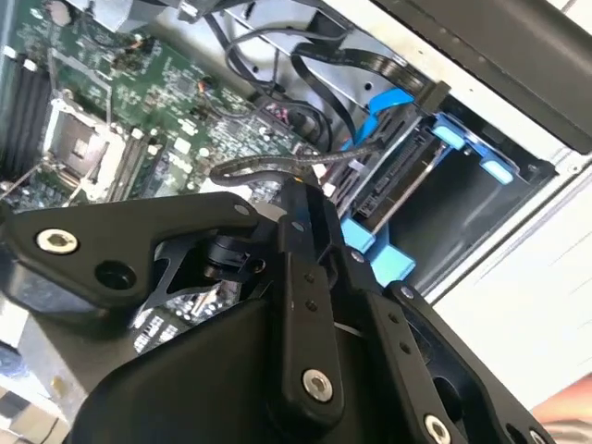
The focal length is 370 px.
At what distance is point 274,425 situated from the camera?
0.067 m

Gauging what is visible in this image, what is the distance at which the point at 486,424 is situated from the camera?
0.084 meters

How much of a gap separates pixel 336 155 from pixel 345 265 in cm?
11.4

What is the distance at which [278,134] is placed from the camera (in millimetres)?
340

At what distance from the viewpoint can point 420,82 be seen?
0.155 m

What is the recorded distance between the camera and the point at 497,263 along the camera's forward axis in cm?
37.1

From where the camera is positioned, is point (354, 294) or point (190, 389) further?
point (354, 294)

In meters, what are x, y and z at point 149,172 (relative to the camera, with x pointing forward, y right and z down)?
(0.377, -0.150, -0.049)

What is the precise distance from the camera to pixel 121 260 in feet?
0.257

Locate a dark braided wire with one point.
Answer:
(264, 166)

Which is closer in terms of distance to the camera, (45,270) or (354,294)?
(45,270)

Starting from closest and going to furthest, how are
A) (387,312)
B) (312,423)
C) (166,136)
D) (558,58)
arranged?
1. (312,423)
2. (387,312)
3. (558,58)
4. (166,136)

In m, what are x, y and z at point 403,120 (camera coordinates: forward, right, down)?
(0.201, 0.060, -0.055)

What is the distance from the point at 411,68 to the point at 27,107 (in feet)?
1.292

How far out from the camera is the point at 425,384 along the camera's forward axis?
79mm

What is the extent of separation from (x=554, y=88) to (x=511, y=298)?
0.950 ft

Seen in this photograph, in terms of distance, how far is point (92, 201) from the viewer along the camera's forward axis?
413 mm

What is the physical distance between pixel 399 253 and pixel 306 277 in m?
0.134
